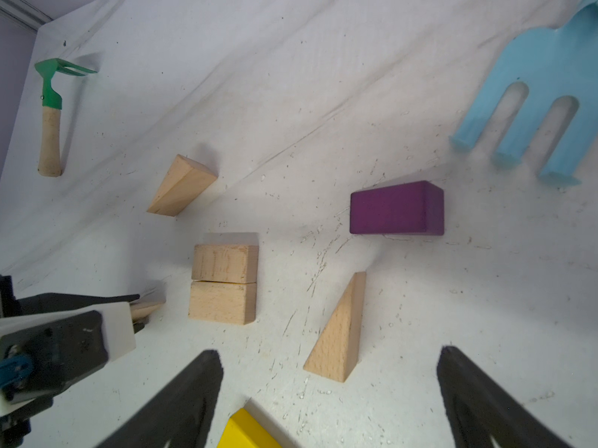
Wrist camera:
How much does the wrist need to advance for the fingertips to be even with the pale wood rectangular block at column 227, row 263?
110mm
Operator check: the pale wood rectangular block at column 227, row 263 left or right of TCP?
Left
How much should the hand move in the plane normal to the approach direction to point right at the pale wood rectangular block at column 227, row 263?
84mm left, 37mm down
